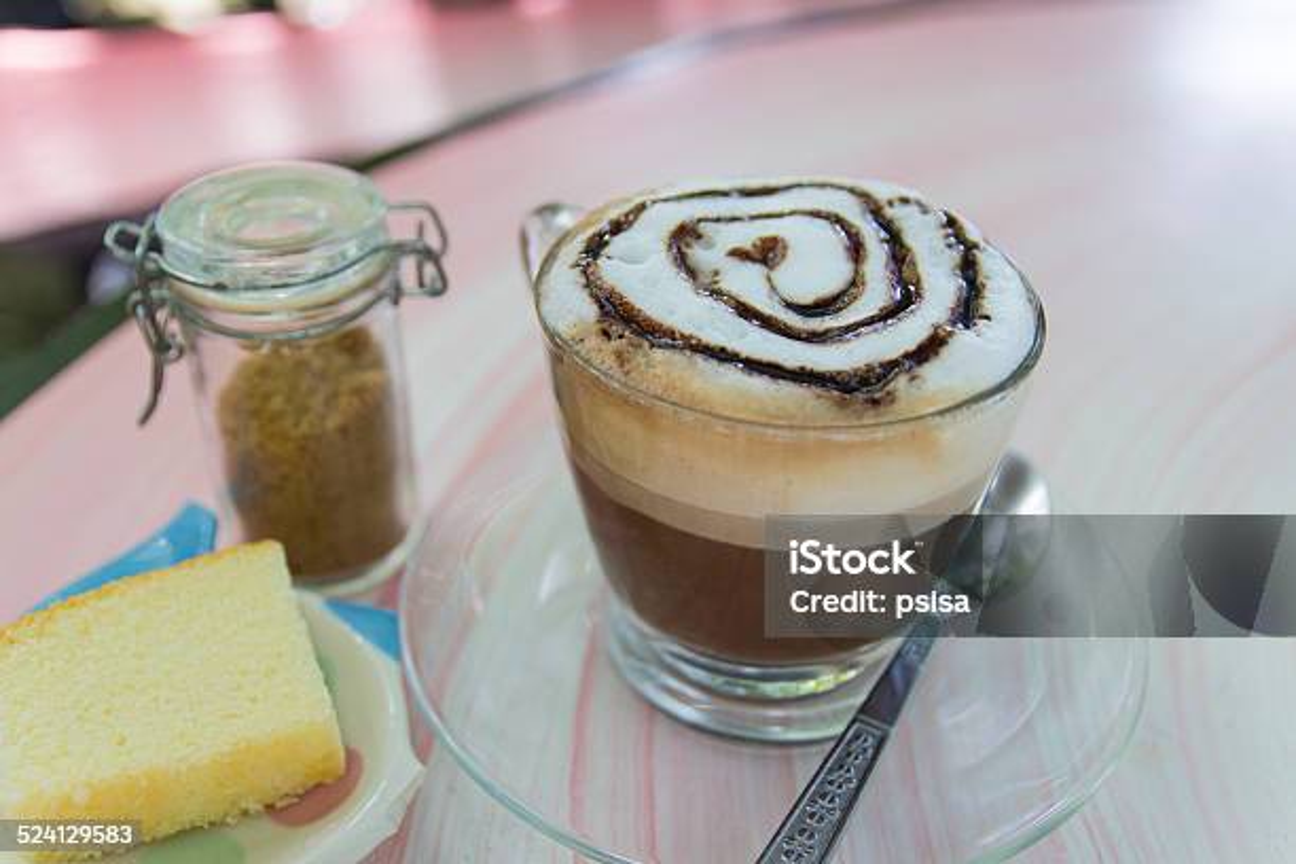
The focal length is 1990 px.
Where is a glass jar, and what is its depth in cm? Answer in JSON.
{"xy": [295, 354], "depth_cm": 39.0}
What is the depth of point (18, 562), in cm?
40.3
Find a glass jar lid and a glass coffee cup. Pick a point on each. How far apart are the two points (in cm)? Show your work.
Glass jar lid: at (274, 255), depth ≈ 37.1 cm
Glass coffee cup: at (740, 456), depth ≈ 32.6 cm
Difference in the image plane ≈ 9.3 cm
Depth difference = 37.1 − 32.6 = 4.5 cm
Total distance = √(difference in the image plane² + depth difference²) = √(9.3² + 4.5²) = 10.3 cm
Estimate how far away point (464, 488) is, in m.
0.422
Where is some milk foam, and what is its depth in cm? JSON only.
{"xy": [788, 299], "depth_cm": 34.3}
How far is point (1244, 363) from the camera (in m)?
0.461
